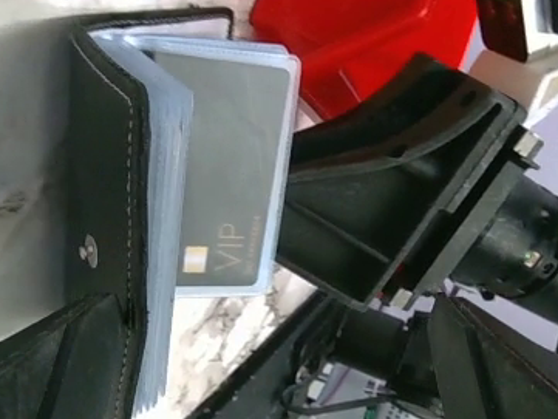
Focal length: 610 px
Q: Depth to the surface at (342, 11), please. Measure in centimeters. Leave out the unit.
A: 25.3
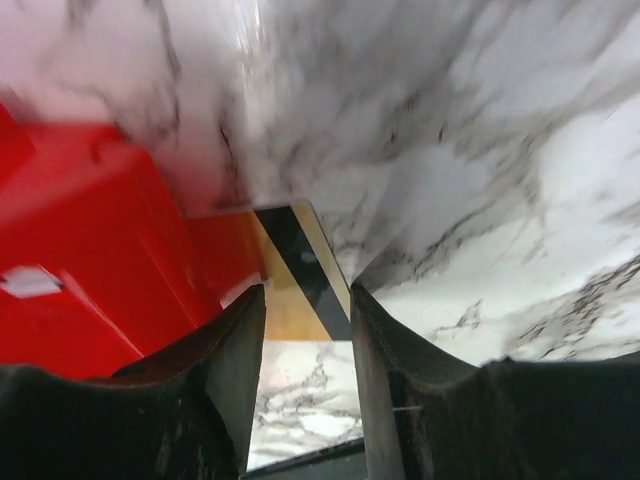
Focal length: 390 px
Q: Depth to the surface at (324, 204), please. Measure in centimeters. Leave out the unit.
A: 11.4
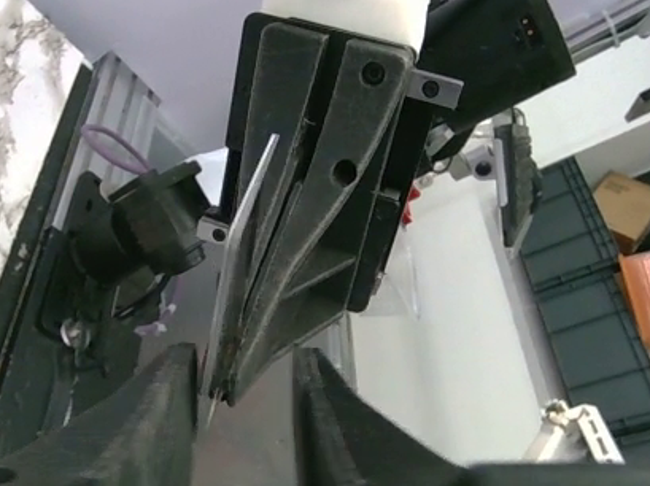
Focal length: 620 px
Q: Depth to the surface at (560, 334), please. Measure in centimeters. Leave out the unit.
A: 241.4
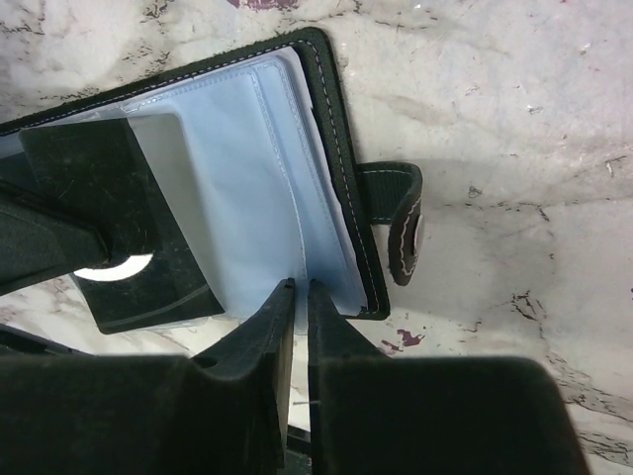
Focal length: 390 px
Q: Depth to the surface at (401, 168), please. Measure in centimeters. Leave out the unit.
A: 11.8
